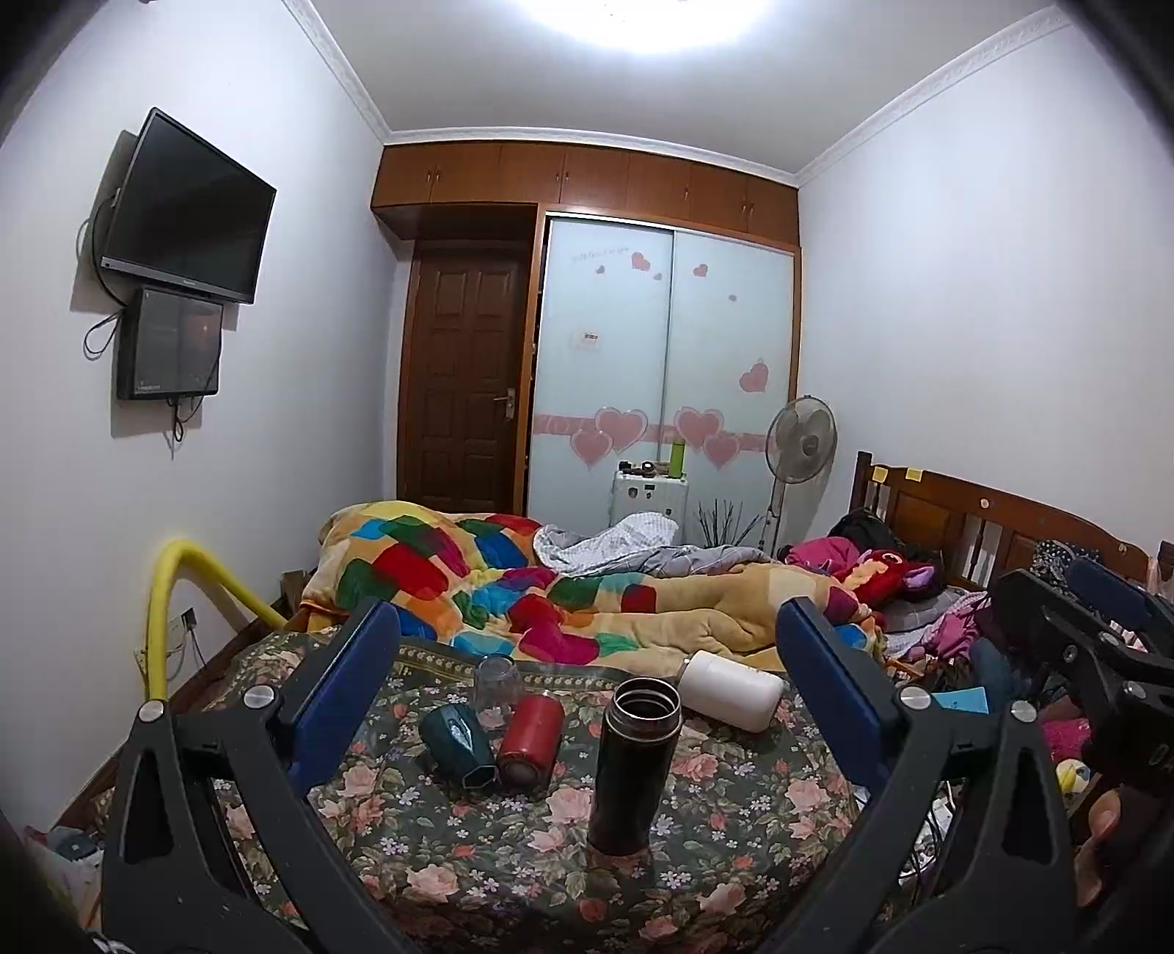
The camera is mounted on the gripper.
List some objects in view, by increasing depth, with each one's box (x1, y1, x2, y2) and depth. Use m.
1. black thermos bottle: [587, 677, 682, 856]; 0.290 m
2. red cup: [497, 694, 564, 788]; 0.414 m
3. dark green cup: [419, 703, 497, 789]; 0.415 m
4. white bottle: [677, 651, 784, 732]; 0.497 m
5. clear glass cup: [473, 655, 524, 728]; 0.504 m
6. colorful patchwork blanket: [302, 500, 879, 677]; 1.107 m
7. electric standing fan: [759, 396, 836, 556]; 1.952 m
8. brown wooden door: [372, 144, 438, 208]; 2.076 m
9. brown wooden door: [431, 142, 501, 203]; 2.107 m
10. brown wooden door: [498, 142, 566, 203]; 2.135 m
11. brown wooden door: [561, 146, 630, 210]; 2.164 m
12. brown wooden door: [624, 153, 690, 220]; 2.190 m
13. brown wooden door: [688, 163, 748, 232]; 2.219 m
14. brown wooden door: [747, 177, 799, 245]; 2.251 m
15. brown wooden door: [398, 252, 523, 513]; 2.898 m

